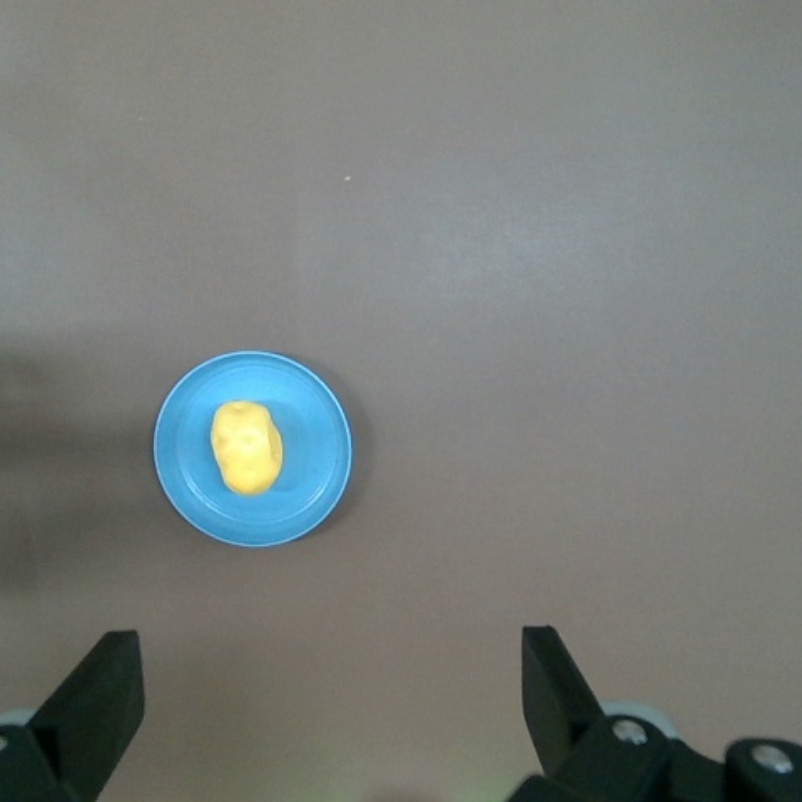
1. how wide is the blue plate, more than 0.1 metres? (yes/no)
Yes.
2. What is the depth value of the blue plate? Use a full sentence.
The range from the camera to the blue plate is 0.655 metres.
